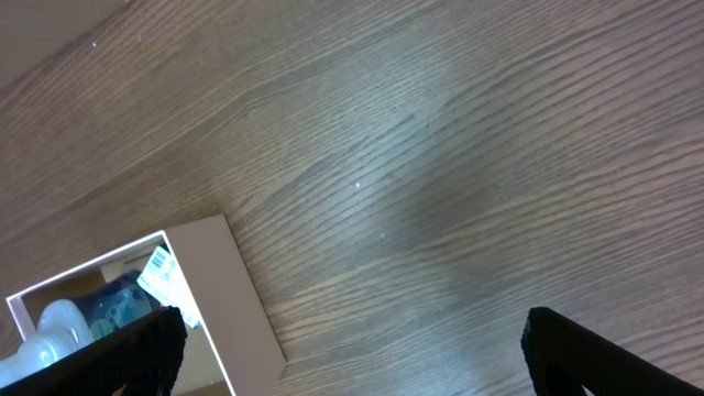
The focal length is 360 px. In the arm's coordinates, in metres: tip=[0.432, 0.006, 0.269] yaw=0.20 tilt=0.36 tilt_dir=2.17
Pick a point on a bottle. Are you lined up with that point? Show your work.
Bottle: pixel (79, 319)
Where the gripper would land: (390, 204)
Gap right in the image ≈ -0.283 m
Gap up in the image ≈ -0.104 m
Image right, in the arm's axes = (cos(yaw), sin(yaw)) = (cos(0.20), sin(0.20)) = (0.980, 0.199)
Image up, in the arm's axes = (-sin(yaw), cos(yaw)) = (-0.199, 0.980)
Move = gap right · image right + gap up · image up = -0.283 · (0.980, 0.199) + (-0.104) · (-0.199, 0.980) = (-0.257, -0.158) m
Goal = tip + move = (0.432, 0.006) + (-0.257, -0.158) = (0.175, -0.152) m
Length of the move = √((-0.257)² + (-0.158)²) = 0.302 m
Lined up (within 0.02 m)? 0.302 ≥ 0.02, so no
